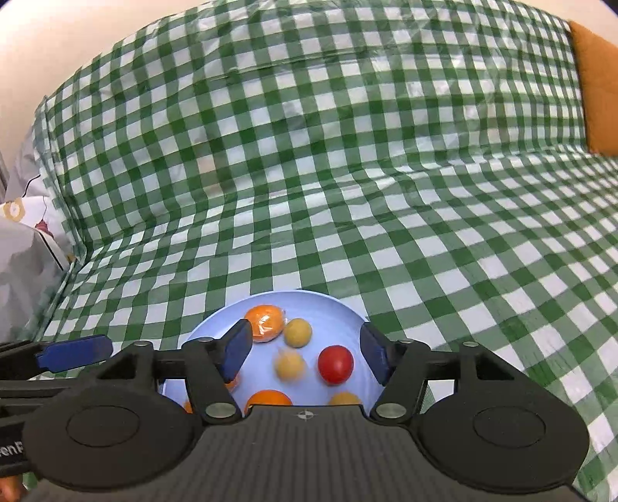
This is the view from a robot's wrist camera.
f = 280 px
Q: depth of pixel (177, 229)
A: Around 50.4 centimeters.
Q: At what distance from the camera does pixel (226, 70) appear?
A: Around 42.8 centimeters.
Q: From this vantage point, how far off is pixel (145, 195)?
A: Around 50.9 centimeters.
